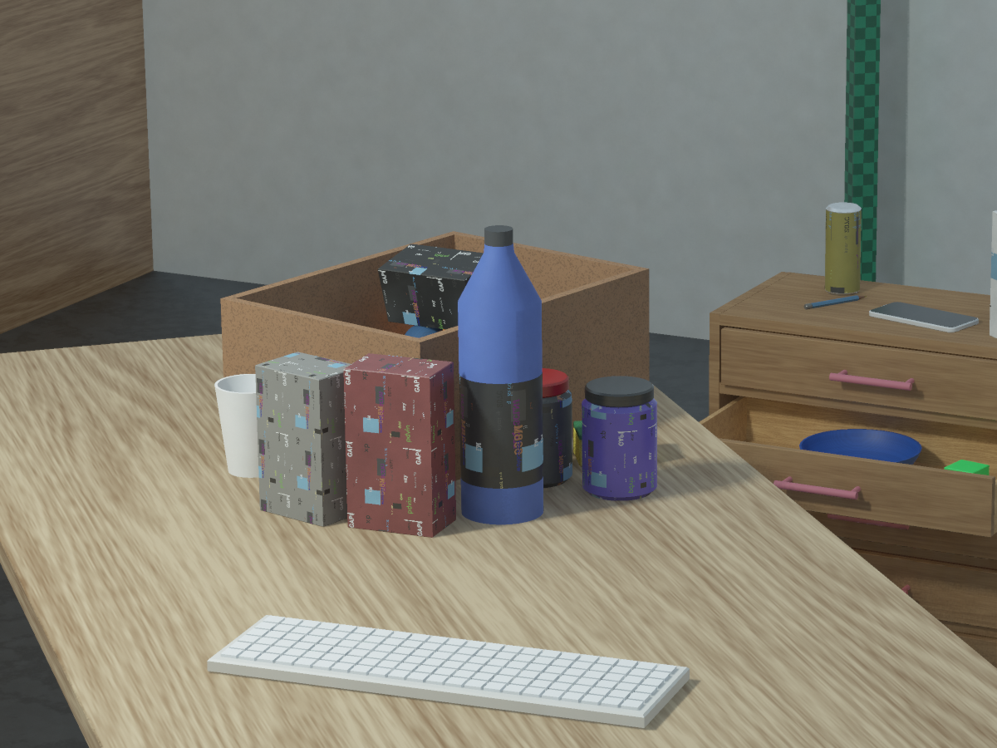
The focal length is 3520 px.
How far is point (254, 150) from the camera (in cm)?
750.3
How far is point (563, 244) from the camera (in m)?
7.208
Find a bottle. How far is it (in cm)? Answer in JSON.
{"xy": [500, 388], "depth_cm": 368.1}
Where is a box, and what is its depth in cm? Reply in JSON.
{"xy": [426, 284], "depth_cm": 401.6}
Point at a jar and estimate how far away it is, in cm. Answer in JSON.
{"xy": [619, 438], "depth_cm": 376.9}
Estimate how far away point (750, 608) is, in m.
3.463
